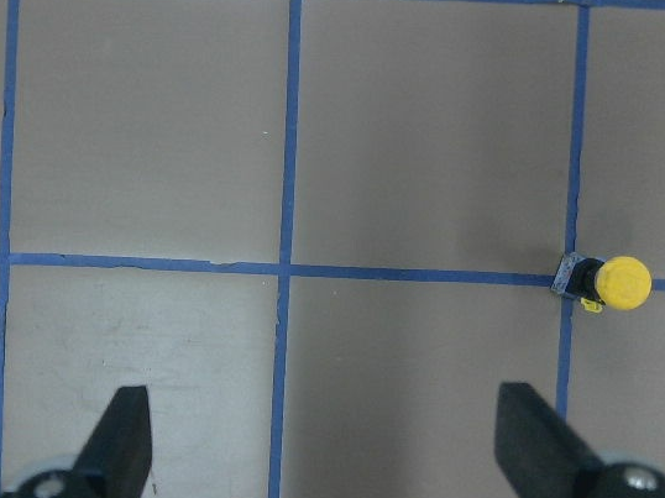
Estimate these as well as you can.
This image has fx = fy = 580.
<question>distance camera the yellow cap
Give it in centimeters. Digits only.</question>
<answer>40.6</answer>
<question>How broad is the yellow cap in centimeters? Digits only.</question>
<answer>3.8</answer>
